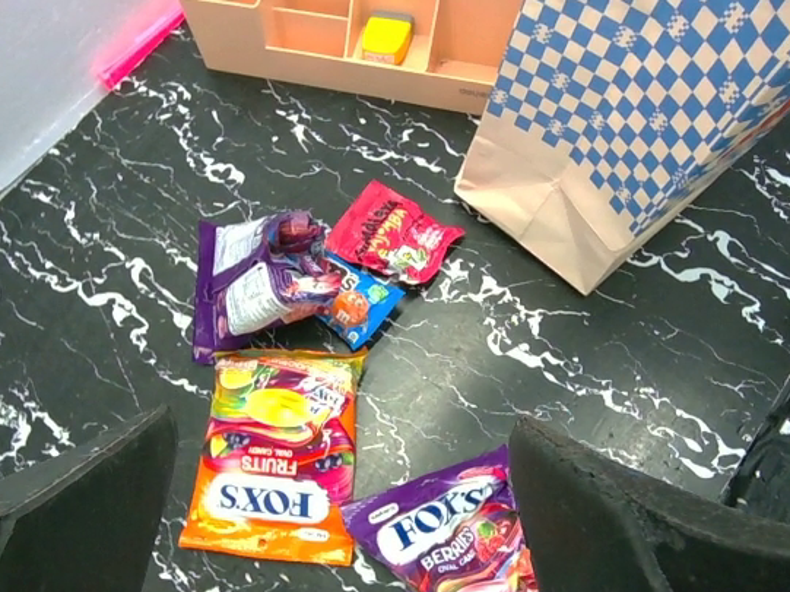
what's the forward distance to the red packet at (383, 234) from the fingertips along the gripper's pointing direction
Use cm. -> The fingertips would draw level with the red packet at (383, 234) after a forward move of 34 cm.
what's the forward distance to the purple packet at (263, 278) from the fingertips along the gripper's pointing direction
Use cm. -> The fingertips would draw level with the purple packet at (263, 278) after a forward move of 24 cm.
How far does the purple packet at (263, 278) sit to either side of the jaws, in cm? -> Relative to the jaws, the side-to-side position of the purple packet at (263, 278) is 6 cm to the left.
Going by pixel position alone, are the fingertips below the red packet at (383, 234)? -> Yes.
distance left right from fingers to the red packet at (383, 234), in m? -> With respect to the gripper tips, the lateral displacement of the red packet at (383, 234) is 0.03 m to the right.
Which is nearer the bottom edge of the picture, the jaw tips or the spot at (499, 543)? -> The spot at (499, 543) is nearer the bottom of the picture than the jaw tips.
